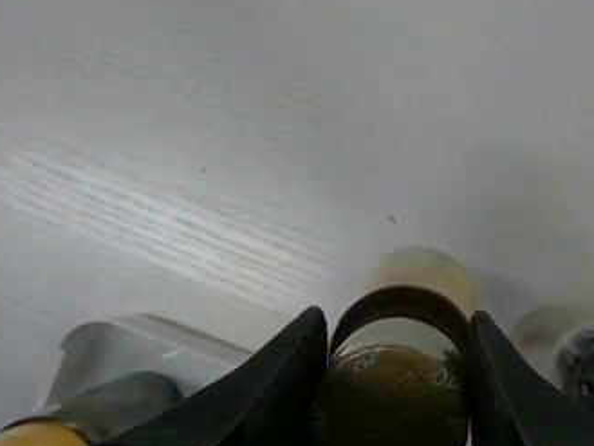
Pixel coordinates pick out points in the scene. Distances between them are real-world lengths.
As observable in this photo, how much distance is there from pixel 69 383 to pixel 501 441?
0.310 metres

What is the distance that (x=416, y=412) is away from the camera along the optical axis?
0.384ft

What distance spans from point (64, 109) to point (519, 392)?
0.322m

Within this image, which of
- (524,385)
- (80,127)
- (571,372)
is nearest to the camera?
(524,385)

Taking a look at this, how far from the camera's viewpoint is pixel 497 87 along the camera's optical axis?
35.3 cm

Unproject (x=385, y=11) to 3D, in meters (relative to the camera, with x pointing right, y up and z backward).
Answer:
(0.045, 0.108, -0.361)

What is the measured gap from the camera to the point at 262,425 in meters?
0.095

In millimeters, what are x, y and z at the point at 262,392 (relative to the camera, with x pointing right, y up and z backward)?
(-4, -23, -99)

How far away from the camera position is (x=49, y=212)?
1.211ft

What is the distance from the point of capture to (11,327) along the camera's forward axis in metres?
0.367

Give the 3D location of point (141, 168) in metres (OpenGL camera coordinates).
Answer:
(-0.074, 0.026, -0.366)

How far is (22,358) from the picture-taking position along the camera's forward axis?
0.366 meters

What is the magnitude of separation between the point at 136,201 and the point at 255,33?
10.2 centimetres

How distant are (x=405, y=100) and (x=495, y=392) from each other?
10.91 inches

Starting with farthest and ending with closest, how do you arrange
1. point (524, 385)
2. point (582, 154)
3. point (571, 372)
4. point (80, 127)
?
point (80, 127) > point (582, 154) > point (571, 372) > point (524, 385)

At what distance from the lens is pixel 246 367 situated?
0.366 feet

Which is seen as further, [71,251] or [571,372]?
[71,251]

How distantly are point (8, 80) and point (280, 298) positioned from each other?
17.0 cm

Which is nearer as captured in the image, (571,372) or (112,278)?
(571,372)

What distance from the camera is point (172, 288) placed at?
36.2cm

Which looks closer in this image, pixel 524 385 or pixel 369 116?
pixel 524 385

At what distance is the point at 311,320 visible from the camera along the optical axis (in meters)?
0.137

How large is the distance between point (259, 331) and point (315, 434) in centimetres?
23.5
